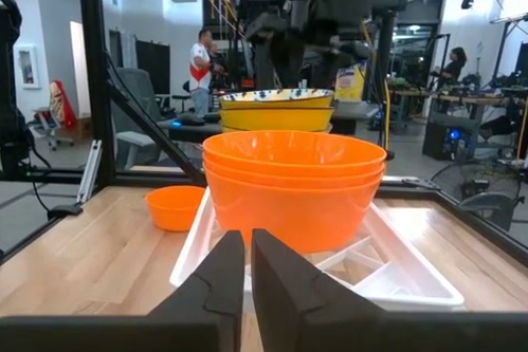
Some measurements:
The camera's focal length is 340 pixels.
[request] how much further does the gripper need to advance to be level with the orange bowl seen at <285, 182>
Tell me briefly.
[reply] Approx. 6.1 centimeters.
[request] What left-right shift would put the TCP in line with the orange bowl seen at <285, 182>? Tell me briefly.
[reply] Just about 2.3 centimeters right.
